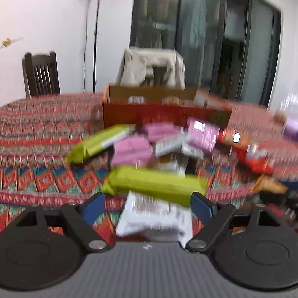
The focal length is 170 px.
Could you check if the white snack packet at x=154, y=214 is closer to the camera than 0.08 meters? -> No
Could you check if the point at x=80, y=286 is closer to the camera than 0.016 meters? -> No
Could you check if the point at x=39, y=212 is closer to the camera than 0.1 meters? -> Yes
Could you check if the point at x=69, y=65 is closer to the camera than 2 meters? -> Yes
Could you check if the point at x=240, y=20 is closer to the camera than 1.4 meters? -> No
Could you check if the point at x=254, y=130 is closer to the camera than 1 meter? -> Yes
